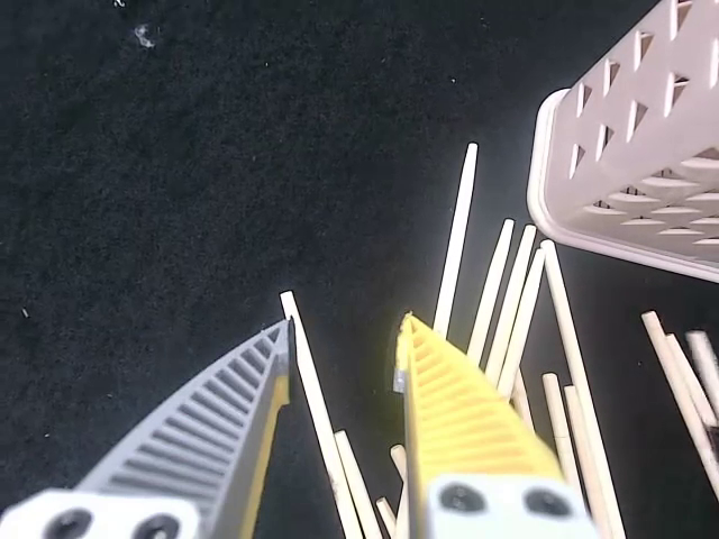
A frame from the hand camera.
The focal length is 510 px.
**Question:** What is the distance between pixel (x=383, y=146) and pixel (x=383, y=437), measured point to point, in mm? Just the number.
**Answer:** 119

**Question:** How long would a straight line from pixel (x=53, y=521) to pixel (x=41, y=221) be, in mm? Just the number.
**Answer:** 161

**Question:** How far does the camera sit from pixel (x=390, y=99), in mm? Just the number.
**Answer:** 226

